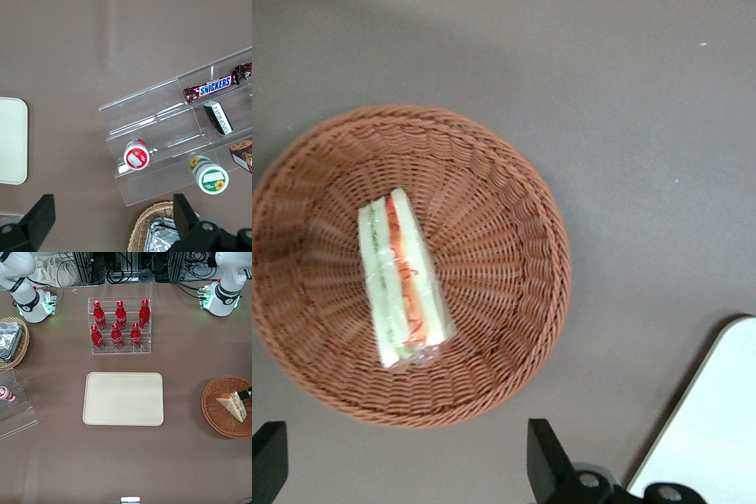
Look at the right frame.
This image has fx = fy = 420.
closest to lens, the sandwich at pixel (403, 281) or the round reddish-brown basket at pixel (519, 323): sandwich
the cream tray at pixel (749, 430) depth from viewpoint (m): 0.45
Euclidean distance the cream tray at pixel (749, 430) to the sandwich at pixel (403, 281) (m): 0.42
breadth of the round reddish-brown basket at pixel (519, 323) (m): 0.29
